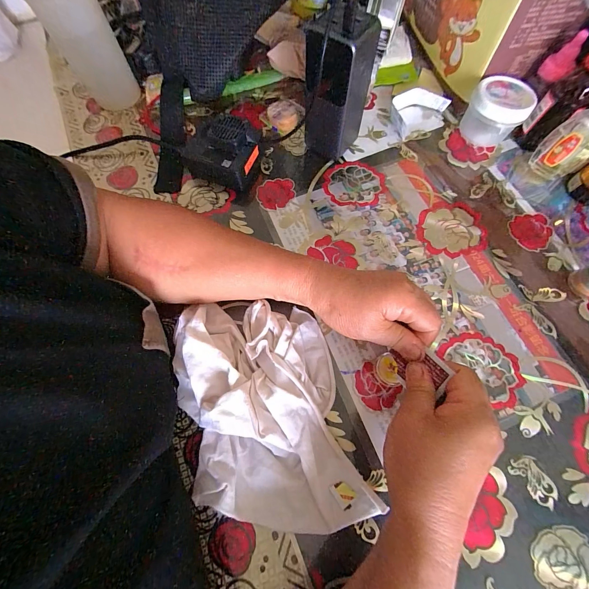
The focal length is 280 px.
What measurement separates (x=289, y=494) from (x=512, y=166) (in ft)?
1.451

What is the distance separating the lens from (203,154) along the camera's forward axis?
362mm

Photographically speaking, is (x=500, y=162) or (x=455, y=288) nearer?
(x=455, y=288)

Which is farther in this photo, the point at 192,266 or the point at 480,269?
the point at 480,269

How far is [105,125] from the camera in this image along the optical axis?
393 mm

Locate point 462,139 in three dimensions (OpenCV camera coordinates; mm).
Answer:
(220, -203, 368)

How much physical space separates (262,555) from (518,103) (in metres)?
0.514

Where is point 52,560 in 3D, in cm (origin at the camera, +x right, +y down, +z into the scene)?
(-16.8, 18.5, 19.5)

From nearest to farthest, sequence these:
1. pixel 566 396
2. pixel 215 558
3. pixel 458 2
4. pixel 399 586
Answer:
pixel 399 586
pixel 215 558
pixel 566 396
pixel 458 2

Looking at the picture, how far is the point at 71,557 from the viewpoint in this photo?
200 millimetres

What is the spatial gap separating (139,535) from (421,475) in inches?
8.59

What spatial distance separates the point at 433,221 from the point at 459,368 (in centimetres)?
18.8

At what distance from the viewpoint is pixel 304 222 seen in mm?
331

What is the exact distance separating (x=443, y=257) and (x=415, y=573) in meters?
0.269

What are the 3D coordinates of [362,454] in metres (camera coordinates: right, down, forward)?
(0.060, 0.140, 0.247)

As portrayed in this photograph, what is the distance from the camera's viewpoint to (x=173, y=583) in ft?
0.691

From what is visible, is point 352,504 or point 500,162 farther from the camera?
point 500,162

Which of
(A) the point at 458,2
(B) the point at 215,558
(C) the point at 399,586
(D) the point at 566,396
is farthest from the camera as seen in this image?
(A) the point at 458,2

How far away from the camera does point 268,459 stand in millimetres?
236

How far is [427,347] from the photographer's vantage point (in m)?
0.226

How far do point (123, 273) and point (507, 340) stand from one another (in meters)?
0.363

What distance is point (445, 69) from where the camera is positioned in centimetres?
37.8

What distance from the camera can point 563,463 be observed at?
24.0 cm
